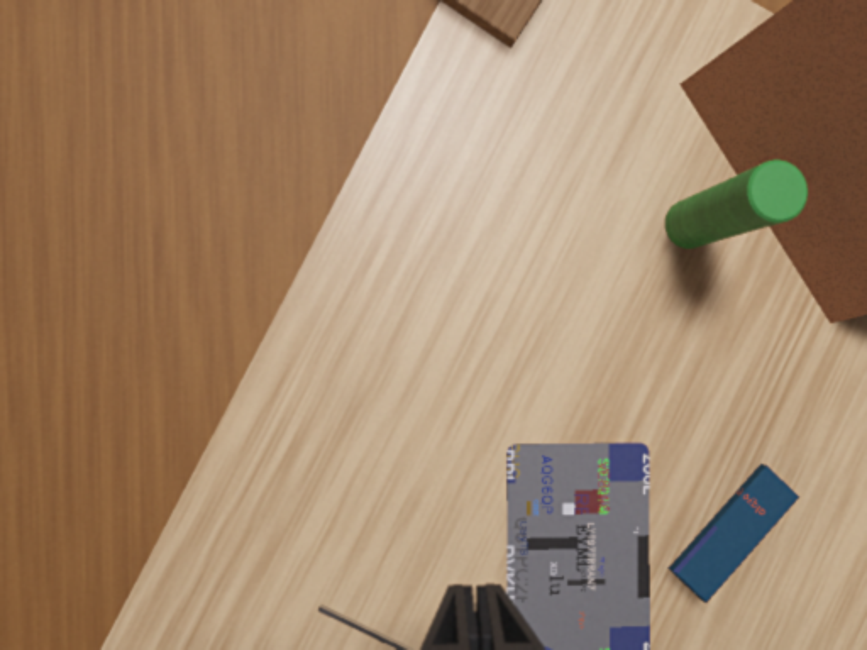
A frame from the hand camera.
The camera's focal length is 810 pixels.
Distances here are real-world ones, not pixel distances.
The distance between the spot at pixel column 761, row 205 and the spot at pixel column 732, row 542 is 13.1 cm.
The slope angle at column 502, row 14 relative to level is 0 deg.
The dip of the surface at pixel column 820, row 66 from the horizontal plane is 70 deg.
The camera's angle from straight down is 5 deg.
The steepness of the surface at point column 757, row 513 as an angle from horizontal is 0 deg.
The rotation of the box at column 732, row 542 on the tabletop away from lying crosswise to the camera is 46 deg.
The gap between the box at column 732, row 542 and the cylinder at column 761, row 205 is 8.6 cm.
